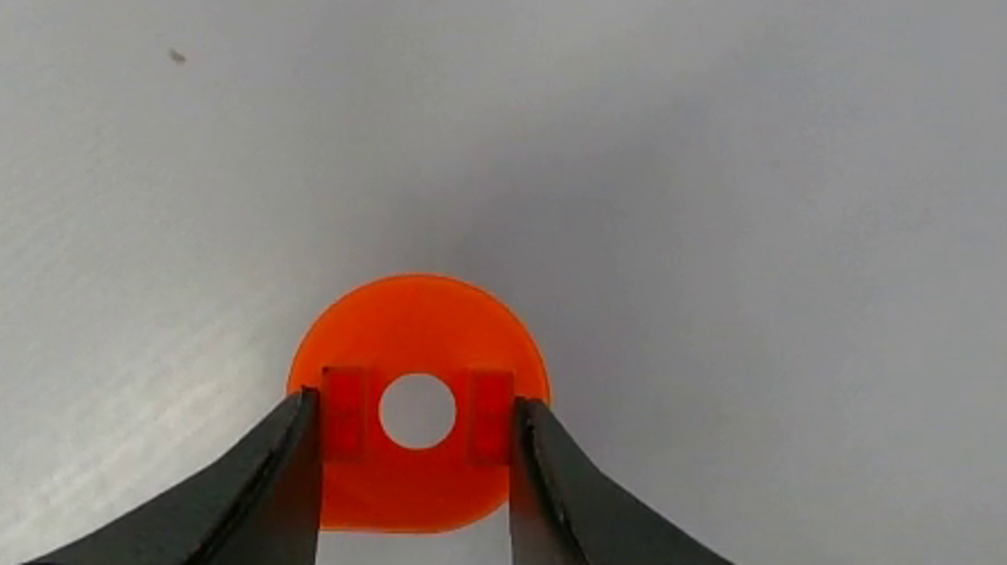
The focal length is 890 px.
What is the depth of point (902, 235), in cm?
26.4
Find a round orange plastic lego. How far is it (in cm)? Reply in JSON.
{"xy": [413, 325], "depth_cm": 15.4}
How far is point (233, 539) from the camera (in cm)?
8.7
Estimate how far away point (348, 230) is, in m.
0.244
